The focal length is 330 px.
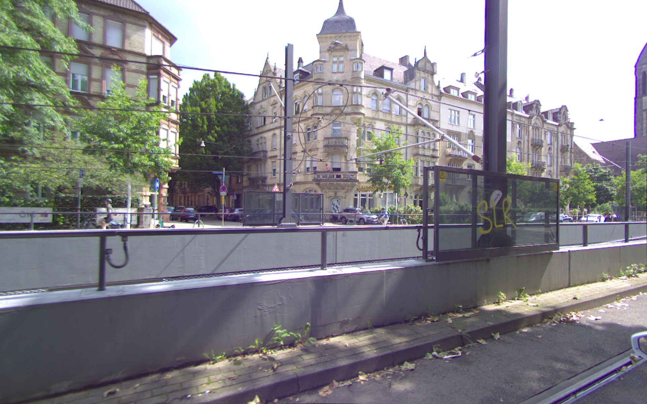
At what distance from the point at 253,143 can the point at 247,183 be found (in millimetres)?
5688

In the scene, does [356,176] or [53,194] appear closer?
[53,194]

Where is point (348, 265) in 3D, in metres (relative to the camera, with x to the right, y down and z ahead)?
(0.92, 2.35, 13.17)

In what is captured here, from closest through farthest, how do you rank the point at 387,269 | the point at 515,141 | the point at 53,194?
the point at 387,269
the point at 53,194
the point at 515,141

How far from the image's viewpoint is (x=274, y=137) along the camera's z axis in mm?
43460

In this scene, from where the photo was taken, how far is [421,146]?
4030 cm

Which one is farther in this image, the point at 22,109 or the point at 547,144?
the point at 547,144

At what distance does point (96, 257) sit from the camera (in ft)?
29.5

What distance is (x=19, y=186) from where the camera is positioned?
821 inches

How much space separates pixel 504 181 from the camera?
33.1 metres

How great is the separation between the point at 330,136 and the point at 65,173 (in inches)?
901

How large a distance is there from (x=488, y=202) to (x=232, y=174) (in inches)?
1976

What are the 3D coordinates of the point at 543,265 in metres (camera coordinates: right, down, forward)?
(3.68, 0.99, 5.60)

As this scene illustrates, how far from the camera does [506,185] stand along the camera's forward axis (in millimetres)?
35343

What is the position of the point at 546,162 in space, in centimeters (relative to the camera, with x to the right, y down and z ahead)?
(3813, -692, 5747)

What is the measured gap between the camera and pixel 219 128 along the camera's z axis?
133ft

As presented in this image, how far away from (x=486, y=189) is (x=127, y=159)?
17.3 metres

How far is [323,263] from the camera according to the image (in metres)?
12.6

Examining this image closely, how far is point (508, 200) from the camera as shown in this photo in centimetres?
505

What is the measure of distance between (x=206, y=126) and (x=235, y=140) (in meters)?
3.80

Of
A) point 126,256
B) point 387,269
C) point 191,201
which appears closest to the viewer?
point 126,256

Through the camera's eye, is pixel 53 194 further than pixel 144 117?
Yes

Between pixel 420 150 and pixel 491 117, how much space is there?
36597mm
